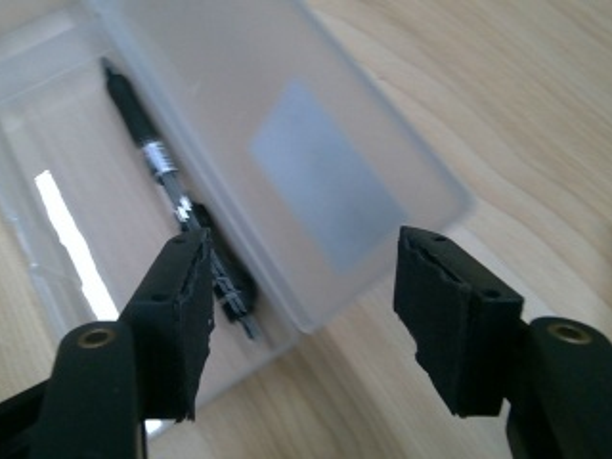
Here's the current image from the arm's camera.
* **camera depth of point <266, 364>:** 6.0 inches.
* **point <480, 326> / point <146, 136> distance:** 5.8 inches.
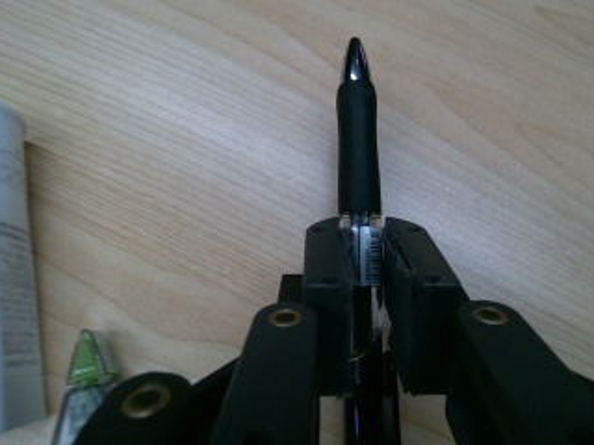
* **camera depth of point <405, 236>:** 3.5 inches.
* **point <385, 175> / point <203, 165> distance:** 2.4 inches.
